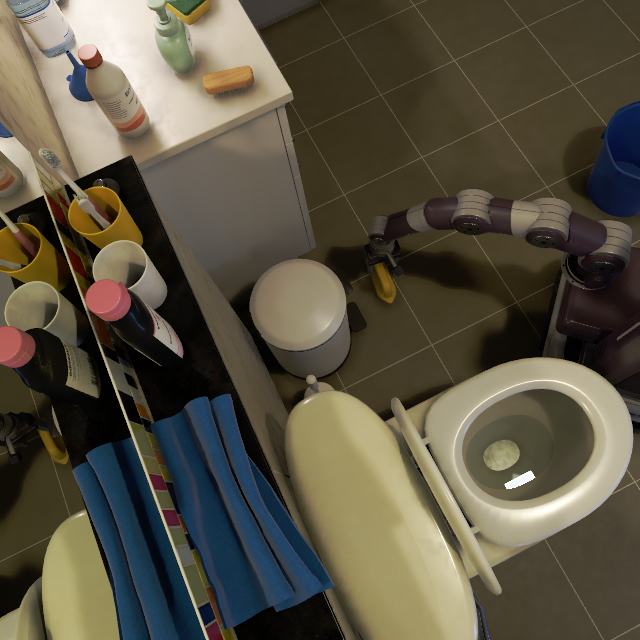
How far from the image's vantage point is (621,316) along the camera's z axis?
4.521 feet

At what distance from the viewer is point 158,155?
1084 mm

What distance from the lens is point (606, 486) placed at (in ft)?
3.979

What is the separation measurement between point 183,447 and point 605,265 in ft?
3.337

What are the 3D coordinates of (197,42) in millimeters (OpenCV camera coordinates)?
(-245, -555, 1155)

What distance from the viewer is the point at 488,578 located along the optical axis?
83.0 cm

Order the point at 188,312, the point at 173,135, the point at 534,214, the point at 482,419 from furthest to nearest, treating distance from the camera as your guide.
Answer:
the point at 482,419 > the point at 534,214 > the point at 173,135 > the point at 188,312

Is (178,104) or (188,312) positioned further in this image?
(178,104)

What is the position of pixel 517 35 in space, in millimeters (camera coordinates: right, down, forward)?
(722, -1040, 2109)

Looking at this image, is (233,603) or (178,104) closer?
(233,603)

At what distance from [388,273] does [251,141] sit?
0.766 metres

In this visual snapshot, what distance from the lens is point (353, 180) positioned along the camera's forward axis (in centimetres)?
198.2

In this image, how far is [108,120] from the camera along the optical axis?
111.4cm

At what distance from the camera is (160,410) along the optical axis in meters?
0.790

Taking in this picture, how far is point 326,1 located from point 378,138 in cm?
66.3

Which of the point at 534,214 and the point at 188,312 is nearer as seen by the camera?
the point at 188,312

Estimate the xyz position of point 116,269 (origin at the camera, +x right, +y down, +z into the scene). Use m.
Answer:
(-0.283, -0.070, 0.804)

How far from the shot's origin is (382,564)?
33.09 inches

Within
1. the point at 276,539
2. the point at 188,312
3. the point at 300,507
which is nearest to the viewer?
the point at 276,539

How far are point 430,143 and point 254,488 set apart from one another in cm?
159.6

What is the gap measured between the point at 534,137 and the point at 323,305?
1.071m

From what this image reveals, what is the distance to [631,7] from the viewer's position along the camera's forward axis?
2102mm

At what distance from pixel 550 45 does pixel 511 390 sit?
1.449 m
